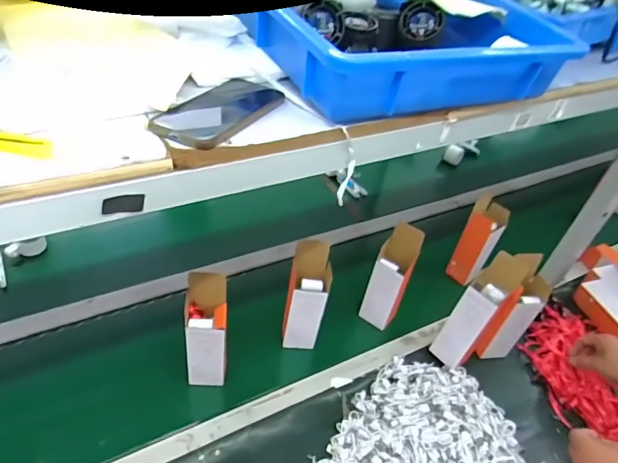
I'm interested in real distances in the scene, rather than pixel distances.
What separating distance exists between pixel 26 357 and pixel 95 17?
2.249ft

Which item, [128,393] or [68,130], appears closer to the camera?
[68,130]

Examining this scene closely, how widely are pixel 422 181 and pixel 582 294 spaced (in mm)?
1464

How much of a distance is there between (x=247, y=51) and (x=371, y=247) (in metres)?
0.528

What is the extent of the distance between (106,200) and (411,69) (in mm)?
333

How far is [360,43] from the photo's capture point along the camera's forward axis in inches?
23.00

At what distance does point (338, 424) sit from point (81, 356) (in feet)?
1.705

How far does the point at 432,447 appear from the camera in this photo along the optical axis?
777 mm

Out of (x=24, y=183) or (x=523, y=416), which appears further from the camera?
(x=523, y=416)

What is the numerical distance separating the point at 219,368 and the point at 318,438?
210 millimetres

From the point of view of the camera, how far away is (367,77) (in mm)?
487

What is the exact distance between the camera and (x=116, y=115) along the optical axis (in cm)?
47.5

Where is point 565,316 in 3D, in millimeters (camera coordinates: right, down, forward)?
(592, 196, 1085)

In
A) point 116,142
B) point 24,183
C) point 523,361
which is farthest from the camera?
point 523,361

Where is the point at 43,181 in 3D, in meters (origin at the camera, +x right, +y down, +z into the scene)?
(-0.225, -0.042, 0.388)

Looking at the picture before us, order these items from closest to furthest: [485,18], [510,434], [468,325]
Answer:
[485,18]
[510,434]
[468,325]

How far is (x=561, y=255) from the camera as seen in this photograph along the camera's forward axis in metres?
1.205

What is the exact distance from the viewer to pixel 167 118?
462 mm

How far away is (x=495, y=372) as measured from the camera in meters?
0.989

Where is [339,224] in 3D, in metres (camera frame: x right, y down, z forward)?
(0.088, -0.022, 1.370)

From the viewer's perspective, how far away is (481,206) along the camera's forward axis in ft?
3.436

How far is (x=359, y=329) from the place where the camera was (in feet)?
3.343

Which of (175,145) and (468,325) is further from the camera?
(468,325)
